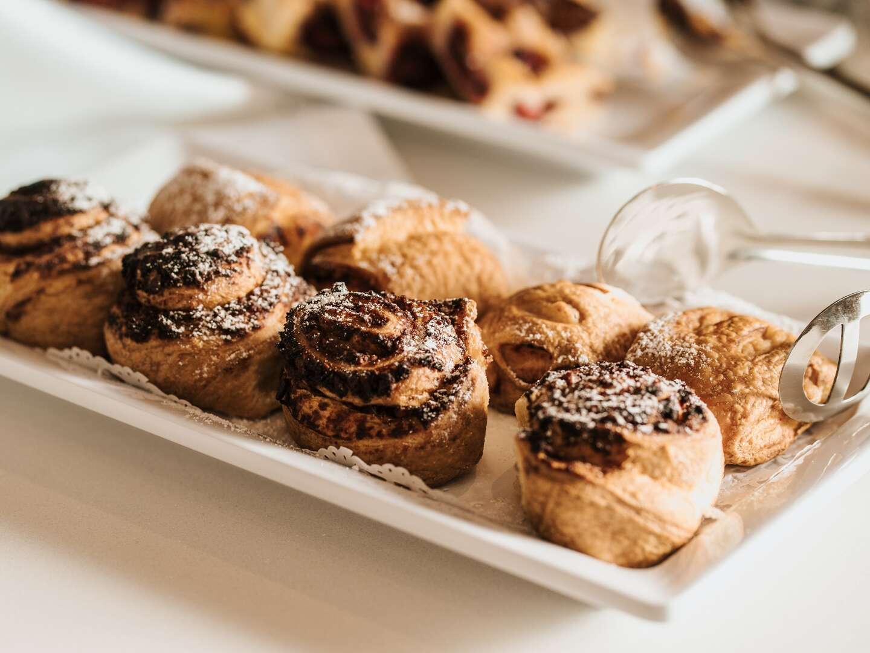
**Question:** Can you estimate how wide the golden baked pastry seen at (386,381) actually is?
**Answer:** 6.0 cm

